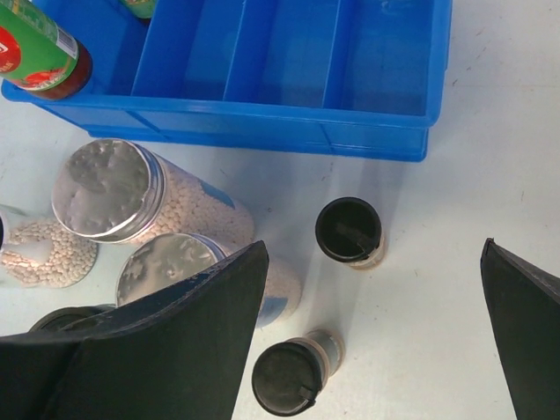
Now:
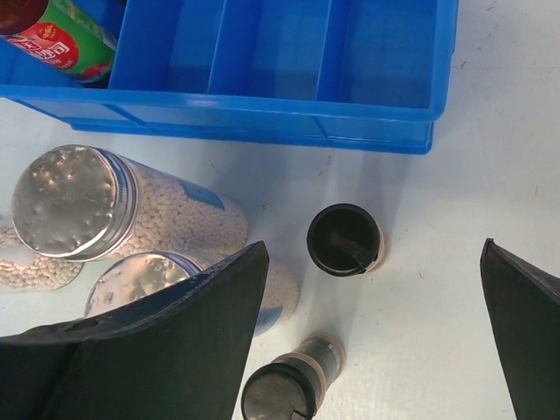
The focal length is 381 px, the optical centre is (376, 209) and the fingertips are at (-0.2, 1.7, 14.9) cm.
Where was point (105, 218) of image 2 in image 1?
[138, 202]
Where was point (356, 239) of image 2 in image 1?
[360, 228]
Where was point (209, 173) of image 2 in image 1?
[218, 178]
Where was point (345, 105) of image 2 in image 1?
[350, 112]
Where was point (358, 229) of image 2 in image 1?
[363, 219]
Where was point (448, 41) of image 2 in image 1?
[442, 58]
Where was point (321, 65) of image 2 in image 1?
[327, 79]
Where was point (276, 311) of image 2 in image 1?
[282, 301]
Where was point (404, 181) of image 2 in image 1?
[401, 186]
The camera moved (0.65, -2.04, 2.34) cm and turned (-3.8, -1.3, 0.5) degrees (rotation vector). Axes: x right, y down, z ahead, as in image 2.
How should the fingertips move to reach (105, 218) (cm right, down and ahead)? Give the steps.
In image 1: (138, 202)
Lens distortion: small
Corrected for the turn = (138, 202) rotated by (3.8, 1.3, -0.5) degrees = (149, 179)
Parallax in x = 149 − 105 = 44 px
Pixels from centre = 149 − 376 = -227 px
Depth = (focal length × move right − pixels from centre × move ahead) / parallax = (381 × 0.65 − (-227) × 2.34) / 44 = (247.65 − (-531.18)) / 44 = 778.83 / 44 = 17.7 cm
Right of the camera ≈ -12.8 cm
Down from the camera ≈ 0.4 cm
Offset = (right, down, depth) − fingertips = (-12.8, 0.4, 17.7) − (-0.2, 1.7, 14.9) = (-12.6, -1.3, 2.8) cm
Between the fingers? no
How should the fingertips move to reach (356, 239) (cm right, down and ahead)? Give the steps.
In image 1: (360, 228)
Lens distortion: small
Corrected for the turn = (360, 228) rotated by (3.8, 1.3, -0.5) degrees = (369, 203)
Parallax in y = 203 − 239 = -36 px
Pixels from centre = 203 − 209 = -6 px
Depth = (focal length × move down − pixels from centre × move ahead) / parallax = (381 × (-2.04) − (-6) × 2.34) / (-36) = (-777.24 − (-14.04)) / (-36) = -763.2 / (-36) = 21.2 cm
Right of the camera = (x − centre x) × depth / focal length = (356 − 376) × 21.2 / 381 = -1.1 cm
Down from the camera = (y − centre y) × depth / focal length = (239 − 209) × 21.2 / 381 = 1.7 cm
Offset = (right, down, depth) − fingertips = (-1.1, 1.7, 21.2) − (-0.2, 1.7, 14.9) = (-0.9, 0.0, 6.3) cm
Between the fingers? no
